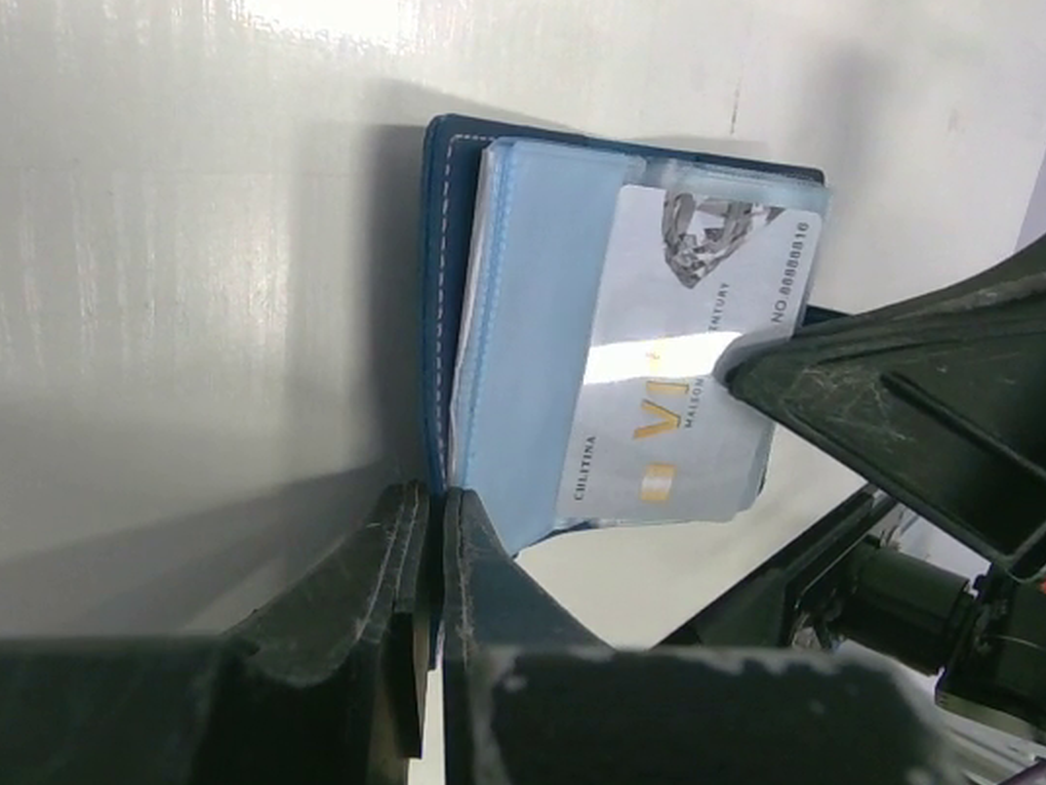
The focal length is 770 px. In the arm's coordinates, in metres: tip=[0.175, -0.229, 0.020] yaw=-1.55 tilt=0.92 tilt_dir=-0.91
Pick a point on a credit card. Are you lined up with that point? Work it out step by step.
Credit card: at (674, 368)
Where the gripper would land if it went straight down: (398, 474)
Error right in the picture: about 0.068 m
Error up in the picture: about 0.012 m
Picture right, in the arm's axes = (cos(yaw), sin(yaw)) = (cos(-1.55), sin(-1.55)) = (0.021, -1.000)
Picture up, in the arm's axes = (-sin(yaw), cos(yaw)) = (1.000, 0.021)
Move = error right * picture right + error up * picture up = 0.068 * (0.021, -1.000) + 0.012 * (1.000, 0.021) = (0.013, -0.068) m
Target = tip + move = (0.175, -0.229) + (0.013, -0.068) = (0.188, -0.297) m
Distance to move = sqrt(0.013^2 + (-0.068)^2) = 0.069 m
Lined up (within 0.02 m)? 0.069 >= 0.02, so no
